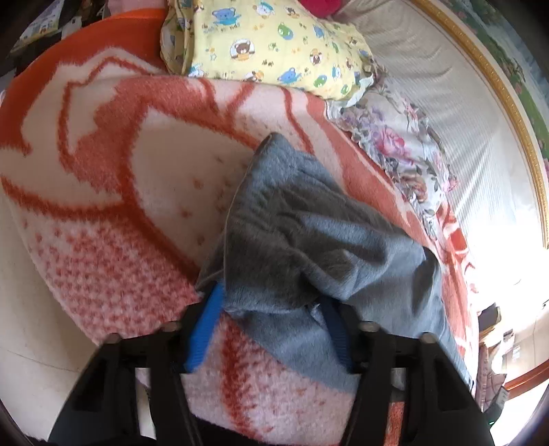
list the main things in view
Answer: gray garment, blanket, pillows, gripper, tiled floor
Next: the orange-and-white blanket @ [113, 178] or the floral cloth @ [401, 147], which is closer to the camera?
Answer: orange-and-white blanket
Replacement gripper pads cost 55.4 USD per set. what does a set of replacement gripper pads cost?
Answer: A set costs 55.4 USD.
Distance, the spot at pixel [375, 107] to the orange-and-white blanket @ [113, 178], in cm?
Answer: 50.0
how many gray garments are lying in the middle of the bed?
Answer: There is one gray garment there.
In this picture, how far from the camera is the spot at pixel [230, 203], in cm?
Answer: 18.3
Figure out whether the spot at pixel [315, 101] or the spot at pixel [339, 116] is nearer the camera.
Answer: spot at pixel [315, 101]
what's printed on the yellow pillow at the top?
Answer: It has small colorful cartoon figures printed all over it.
